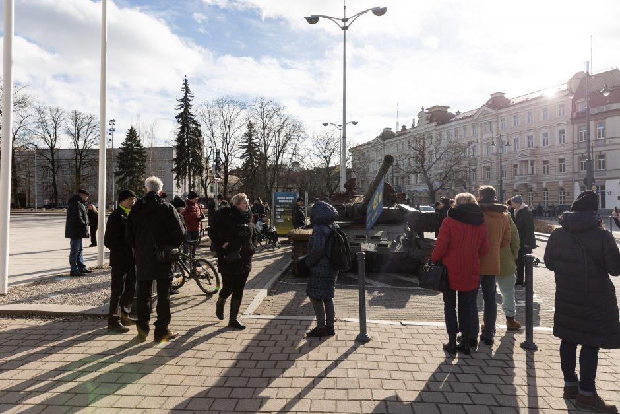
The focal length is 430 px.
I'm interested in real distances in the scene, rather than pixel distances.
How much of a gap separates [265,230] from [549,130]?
45.8m

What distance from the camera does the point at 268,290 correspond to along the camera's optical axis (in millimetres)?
8023

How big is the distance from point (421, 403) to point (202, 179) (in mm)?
47845

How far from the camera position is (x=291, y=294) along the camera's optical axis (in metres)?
7.96

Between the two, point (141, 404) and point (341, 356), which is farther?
point (341, 356)

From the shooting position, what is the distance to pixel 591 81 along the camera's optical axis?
160 ft

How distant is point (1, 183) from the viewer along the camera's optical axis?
23.9 ft

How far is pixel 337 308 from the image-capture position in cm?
693

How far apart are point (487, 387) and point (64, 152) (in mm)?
87524

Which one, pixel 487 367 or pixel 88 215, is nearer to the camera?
pixel 487 367

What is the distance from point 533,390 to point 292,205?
16.0 meters

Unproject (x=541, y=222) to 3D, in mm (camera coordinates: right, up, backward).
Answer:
(16315, -1071, -30422)

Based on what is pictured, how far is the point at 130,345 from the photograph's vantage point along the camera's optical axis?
16.2 feet

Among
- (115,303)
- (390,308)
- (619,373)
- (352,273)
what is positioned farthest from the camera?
(352,273)

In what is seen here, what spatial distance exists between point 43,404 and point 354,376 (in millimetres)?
2671

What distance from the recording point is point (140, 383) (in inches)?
154

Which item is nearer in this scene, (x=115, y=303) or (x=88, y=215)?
(x=115, y=303)

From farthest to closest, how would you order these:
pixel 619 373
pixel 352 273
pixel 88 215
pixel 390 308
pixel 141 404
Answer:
pixel 88 215 → pixel 352 273 → pixel 390 308 → pixel 619 373 → pixel 141 404

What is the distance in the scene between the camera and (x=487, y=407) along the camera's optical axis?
11.5 ft

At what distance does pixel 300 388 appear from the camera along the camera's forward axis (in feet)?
12.5

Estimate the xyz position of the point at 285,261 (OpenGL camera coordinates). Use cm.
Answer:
(-68, -153, -1219)

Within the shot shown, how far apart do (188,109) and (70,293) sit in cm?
4388

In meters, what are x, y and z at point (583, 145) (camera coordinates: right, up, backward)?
(29.13, 6.54, -45.94)
